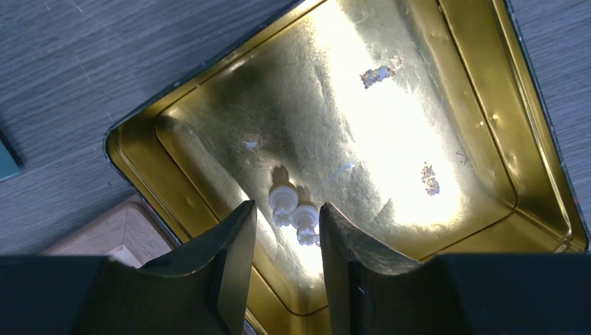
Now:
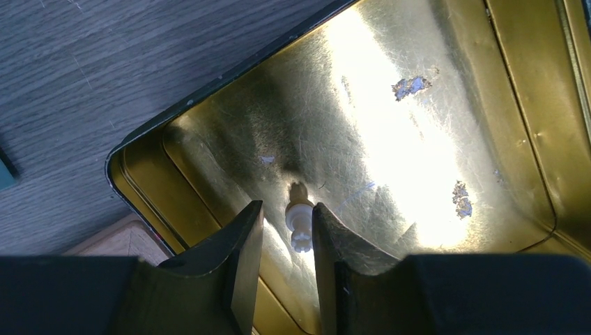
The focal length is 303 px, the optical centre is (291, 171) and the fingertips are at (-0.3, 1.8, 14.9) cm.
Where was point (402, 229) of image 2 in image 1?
[377, 208]
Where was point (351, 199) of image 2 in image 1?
[329, 180]
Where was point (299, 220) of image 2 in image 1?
[281, 199]
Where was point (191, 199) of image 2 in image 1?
[182, 182]
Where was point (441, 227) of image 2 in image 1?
[414, 205]
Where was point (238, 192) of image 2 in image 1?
[224, 175]
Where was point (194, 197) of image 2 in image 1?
[184, 180]
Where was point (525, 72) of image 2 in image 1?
[476, 62]
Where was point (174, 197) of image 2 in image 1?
[167, 179]
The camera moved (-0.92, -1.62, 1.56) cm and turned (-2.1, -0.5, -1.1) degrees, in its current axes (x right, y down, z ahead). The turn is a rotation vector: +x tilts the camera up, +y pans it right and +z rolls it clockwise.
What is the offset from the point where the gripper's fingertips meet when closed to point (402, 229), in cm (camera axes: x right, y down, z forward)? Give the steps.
Match in image 1: (377, 208)
Lens distortion: small
With the camera's turn undone = (377, 208) rotated by (2.1, 0.5, 1.1) degrees = (379, 199)
Disparity in y = 199 - 229 = -30 px
Pixels from centre = 199 - 171 = 28 px
Depth = (focal length * move down - pixels from centre * move ahead) / disparity = (303 * (-1.62) - 28 * 1.56) / (-30) = (-490.86 - 43.68) / (-30) = -534.54 / (-30) = 17.8 cm
Right of the camera = (x - centre x) * depth / focal length = (402 - 291) * 17.8 / 303 = 6.5 cm
Down from the camera = (y - centre y) * depth / focal length = (229 - 171) * 17.8 / 303 = 3.4 cm
Offset = (right, down, depth) - fingertips = (6.5, 3.4, 17.8) - (-0.3, 1.8, 14.9) = (6.8, 1.6, 2.9) cm
If I closed now, would that point be between the fingertips? no
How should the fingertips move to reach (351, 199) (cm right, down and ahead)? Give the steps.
Match in image 1: (329, 180)
Lens distortion: small
With the camera's turn undone = (329, 180) rotated by (2.1, 0.5, 1.1) degrees = (332, 170)
Disparity in y = 170 - 199 = -29 px
Pixels from centre = 170 - 171 = -1 px
Depth = (focal length * move down - pixels from centre * move ahead) / disparity = (303 * (-1.62) - (-1) * 1.56) / (-29) = (-490.86 - (-1.56)) / (-29) = -489.3 / (-29) = 16.9 cm
Right of the camera = (x - centre x) * depth / focal length = (351 - 291) * 16.9 / 303 = 3.3 cm
Down from the camera = (y - centre y) * depth / focal length = (199 - 171) * 16.9 / 303 = 1.6 cm
Offset = (right, down, depth) - fingertips = (3.3, 1.6, 16.9) - (-0.3, 1.8, 14.9) = (3.6, -0.2, 2.0) cm
If I closed now, would that point be between the fingertips? maybe
